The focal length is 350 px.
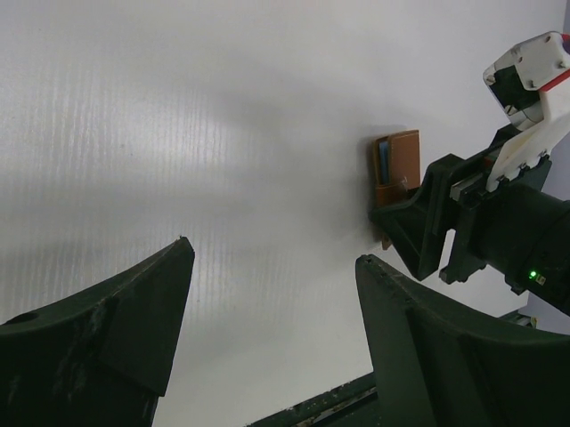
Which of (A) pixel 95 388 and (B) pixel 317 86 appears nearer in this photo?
(A) pixel 95 388

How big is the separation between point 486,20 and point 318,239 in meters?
0.40

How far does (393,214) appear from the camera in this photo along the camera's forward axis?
29.4 cm

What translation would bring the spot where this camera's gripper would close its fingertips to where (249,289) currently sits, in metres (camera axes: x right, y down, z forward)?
(-0.020, 0.032, 0.099)

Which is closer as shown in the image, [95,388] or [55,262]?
[95,388]

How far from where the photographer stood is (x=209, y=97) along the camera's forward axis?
21.4 cm

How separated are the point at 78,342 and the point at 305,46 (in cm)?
25.0

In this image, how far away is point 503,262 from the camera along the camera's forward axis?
0.696 ft

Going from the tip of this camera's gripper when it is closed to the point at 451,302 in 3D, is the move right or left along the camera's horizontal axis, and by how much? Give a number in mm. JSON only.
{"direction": "right", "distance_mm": 49}

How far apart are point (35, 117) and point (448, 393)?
192 millimetres

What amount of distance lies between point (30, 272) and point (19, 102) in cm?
7.8

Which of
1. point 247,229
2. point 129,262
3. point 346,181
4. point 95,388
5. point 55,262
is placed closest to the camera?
point 95,388

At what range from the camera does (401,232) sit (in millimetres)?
290

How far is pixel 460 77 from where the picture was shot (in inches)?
16.52

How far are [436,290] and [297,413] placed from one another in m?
0.24

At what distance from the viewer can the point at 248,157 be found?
0.24 meters

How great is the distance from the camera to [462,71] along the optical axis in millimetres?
421

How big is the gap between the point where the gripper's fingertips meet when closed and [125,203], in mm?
94

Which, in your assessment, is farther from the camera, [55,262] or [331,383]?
[331,383]

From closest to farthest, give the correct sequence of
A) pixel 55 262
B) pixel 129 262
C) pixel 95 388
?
pixel 95 388 → pixel 55 262 → pixel 129 262

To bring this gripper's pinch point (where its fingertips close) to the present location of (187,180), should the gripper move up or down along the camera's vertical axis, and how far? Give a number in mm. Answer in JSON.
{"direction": "up", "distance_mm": 41}

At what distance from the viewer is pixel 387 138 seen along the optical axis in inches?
12.06

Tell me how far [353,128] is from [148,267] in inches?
9.06

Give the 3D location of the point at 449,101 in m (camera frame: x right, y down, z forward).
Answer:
(0.191, -0.137, 0.408)

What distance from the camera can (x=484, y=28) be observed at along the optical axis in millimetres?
449

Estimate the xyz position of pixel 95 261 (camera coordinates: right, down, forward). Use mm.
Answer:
(-101, 23, 182)

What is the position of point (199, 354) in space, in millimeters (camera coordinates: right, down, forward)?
(-58, 90, 228)
